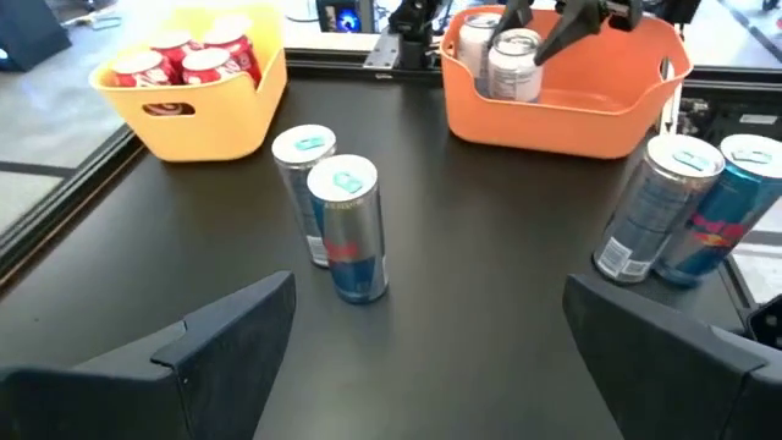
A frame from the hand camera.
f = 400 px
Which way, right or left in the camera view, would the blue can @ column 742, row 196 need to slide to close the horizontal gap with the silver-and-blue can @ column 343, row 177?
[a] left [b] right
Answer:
[a]
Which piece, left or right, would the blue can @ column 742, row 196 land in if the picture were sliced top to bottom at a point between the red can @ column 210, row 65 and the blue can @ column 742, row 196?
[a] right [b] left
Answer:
[a]
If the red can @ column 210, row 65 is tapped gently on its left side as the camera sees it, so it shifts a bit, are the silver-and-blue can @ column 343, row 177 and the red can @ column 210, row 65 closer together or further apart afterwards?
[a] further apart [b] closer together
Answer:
[b]
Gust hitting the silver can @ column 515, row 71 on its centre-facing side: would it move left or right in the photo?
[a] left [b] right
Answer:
[b]
